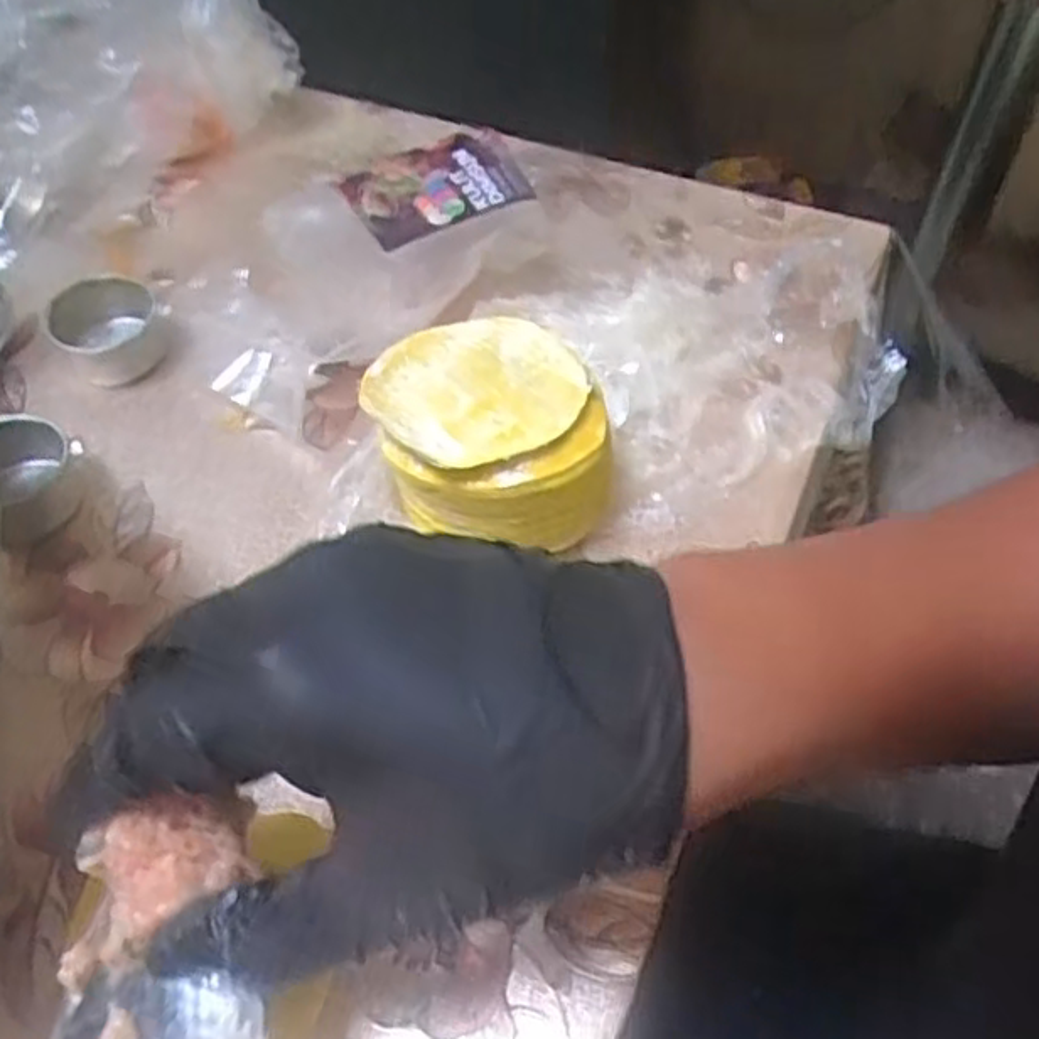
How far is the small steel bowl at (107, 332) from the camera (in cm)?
40.8
